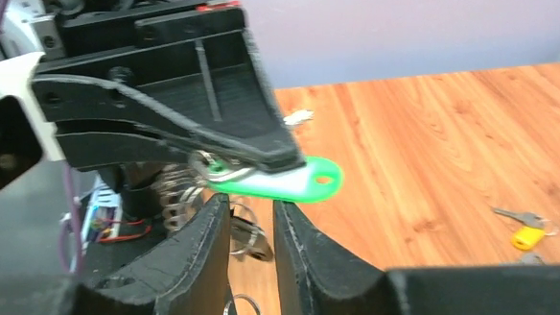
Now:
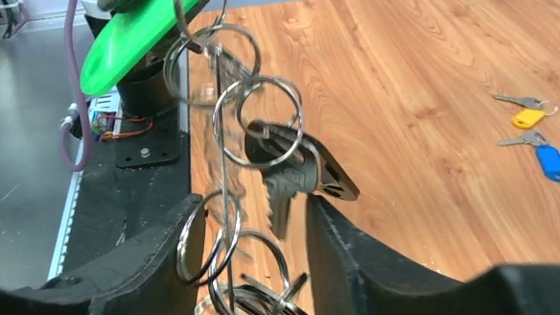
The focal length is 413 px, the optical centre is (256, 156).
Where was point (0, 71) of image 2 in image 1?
hidden
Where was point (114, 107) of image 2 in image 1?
[115, 202]
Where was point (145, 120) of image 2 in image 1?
[143, 223]
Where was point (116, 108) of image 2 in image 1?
[116, 205]
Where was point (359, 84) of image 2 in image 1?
[358, 188]
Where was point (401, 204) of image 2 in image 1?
out of view
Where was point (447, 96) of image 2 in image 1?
[446, 207]
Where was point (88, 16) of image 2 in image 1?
hidden
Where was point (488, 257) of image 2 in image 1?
out of view
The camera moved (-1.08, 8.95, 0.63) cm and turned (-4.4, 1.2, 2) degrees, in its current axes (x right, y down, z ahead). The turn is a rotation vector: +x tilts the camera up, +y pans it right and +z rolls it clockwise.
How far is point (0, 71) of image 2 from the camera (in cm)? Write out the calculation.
Same point in image 1: hidden, so can't triangulate
Depth by eye ≈ 61.0 cm
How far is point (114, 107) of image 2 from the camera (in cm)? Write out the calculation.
Same point in image 1: (115, 202)
Lens distortion: small
With the camera's turn undone = (115, 202) rotated by (4.4, -1.2, -2) degrees = (107, 175)
Disparity in y = 175 − 107 = 68 px
Pixels from centre = 175 − 156 = 19 px
Depth = (focal length × move down − pixels from centre × move ahead) ÷ disparity = (413 × 8.95 − 19 × 0.63) ÷ 68 = (3696.35 − 11.97) ÷ 68 = 3684.38 ÷ 68 = 54.2 cm
